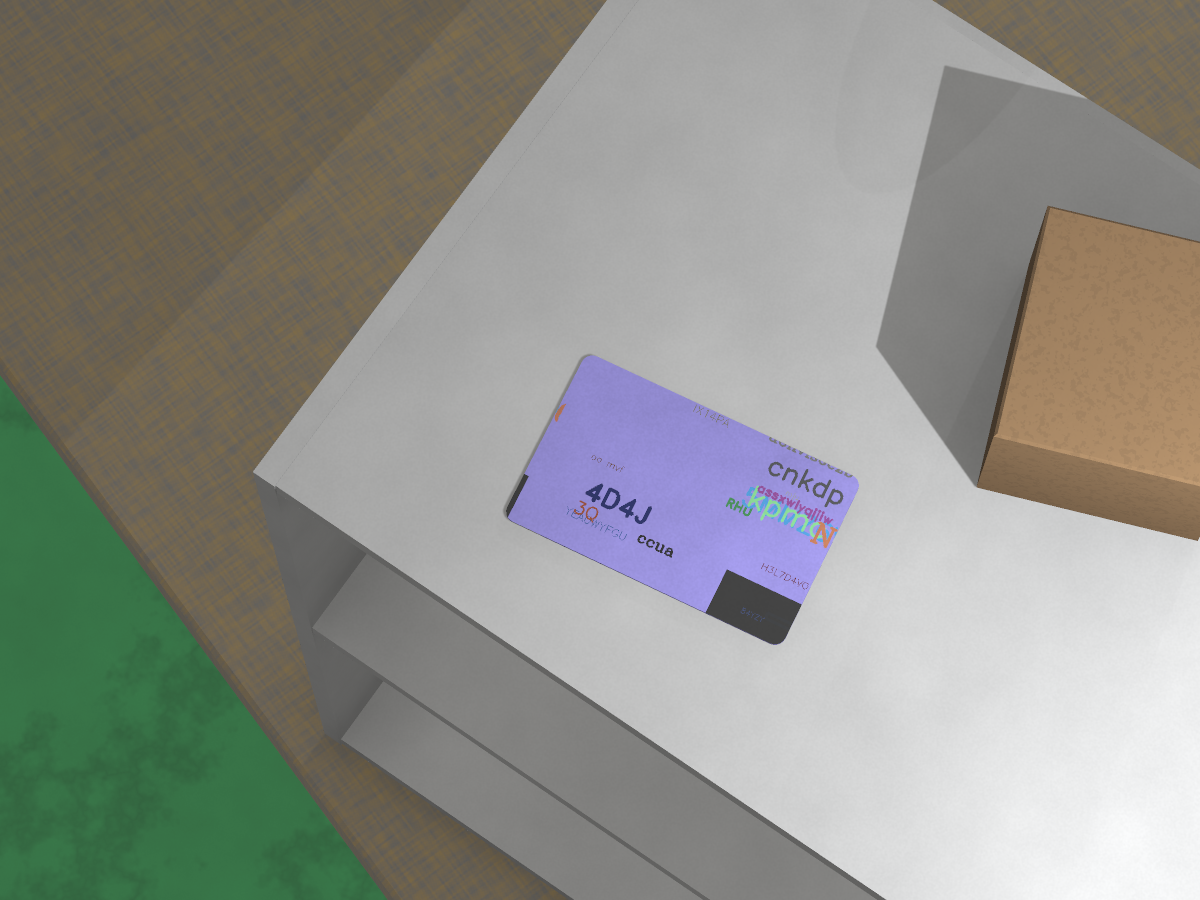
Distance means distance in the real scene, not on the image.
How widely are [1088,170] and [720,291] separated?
11.2 centimetres

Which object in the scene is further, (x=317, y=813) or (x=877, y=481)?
(x=317, y=813)

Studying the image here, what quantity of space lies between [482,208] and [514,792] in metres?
0.338

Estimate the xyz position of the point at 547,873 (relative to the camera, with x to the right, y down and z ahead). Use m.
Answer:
(-0.019, 0.150, 1.416)

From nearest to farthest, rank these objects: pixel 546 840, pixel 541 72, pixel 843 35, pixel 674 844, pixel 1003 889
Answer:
pixel 1003 889, pixel 843 35, pixel 674 844, pixel 546 840, pixel 541 72

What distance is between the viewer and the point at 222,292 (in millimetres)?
1486

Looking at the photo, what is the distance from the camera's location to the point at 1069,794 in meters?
1.096

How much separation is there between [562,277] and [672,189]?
0.041 metres

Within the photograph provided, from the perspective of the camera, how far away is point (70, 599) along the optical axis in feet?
7.399

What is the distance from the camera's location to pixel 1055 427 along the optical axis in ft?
3.524

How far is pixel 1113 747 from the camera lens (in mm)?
1100

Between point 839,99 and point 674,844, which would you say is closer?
point 839,99

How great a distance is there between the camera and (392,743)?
1429 mm

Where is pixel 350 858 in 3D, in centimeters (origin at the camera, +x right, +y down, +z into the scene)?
(-13.8, 22.6, 221.3)

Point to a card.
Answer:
(683,499)

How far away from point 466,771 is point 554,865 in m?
0.046

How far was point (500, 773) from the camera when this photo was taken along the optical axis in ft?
4.678

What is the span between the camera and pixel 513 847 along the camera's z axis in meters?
1.418
